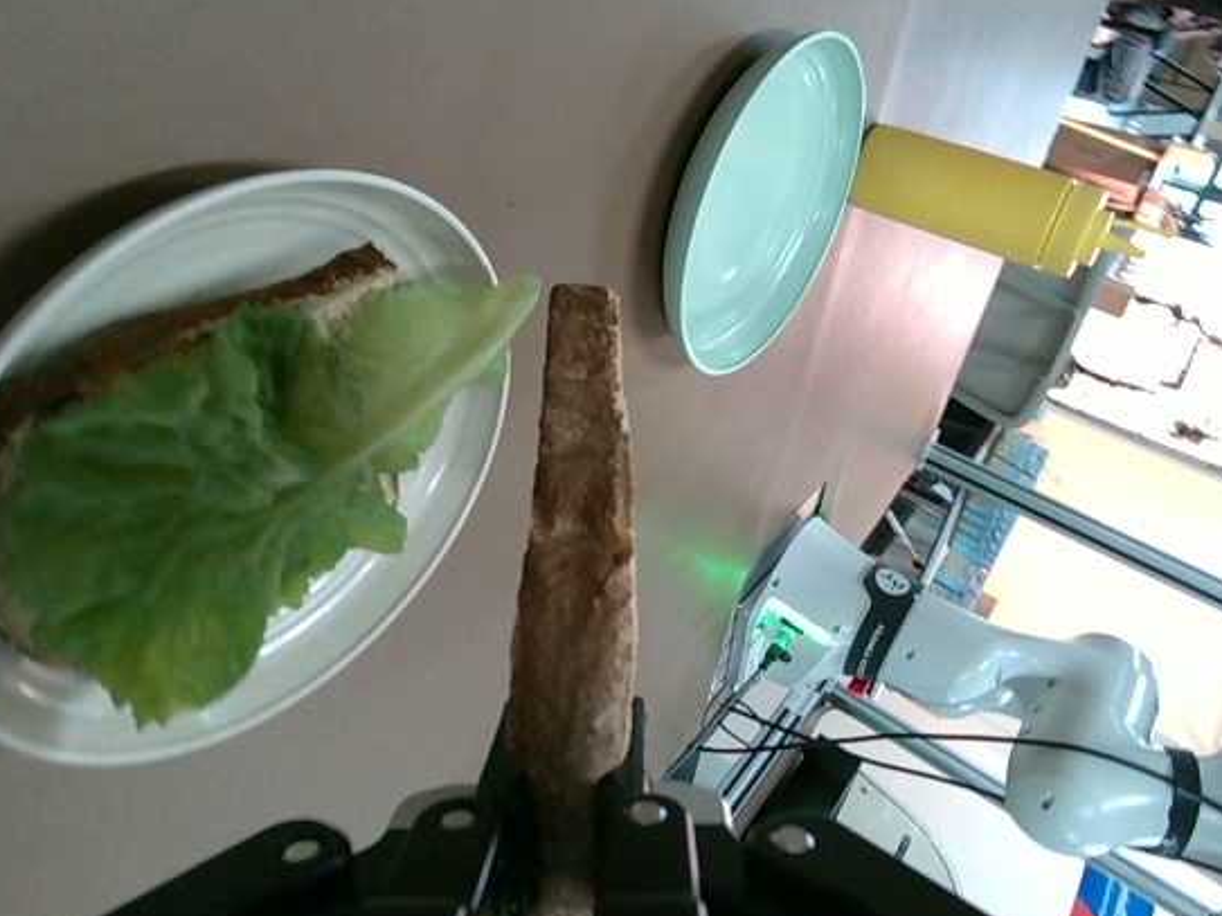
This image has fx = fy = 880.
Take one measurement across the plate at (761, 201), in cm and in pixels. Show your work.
True size ≈ 18.8 cm
Edges: (695, 363), (827, 33)
Apparent size = √((827 - 695)² + (363 - 33)²) = 355 px
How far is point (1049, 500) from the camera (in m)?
1.566
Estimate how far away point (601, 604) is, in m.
0.132
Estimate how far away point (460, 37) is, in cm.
28.9
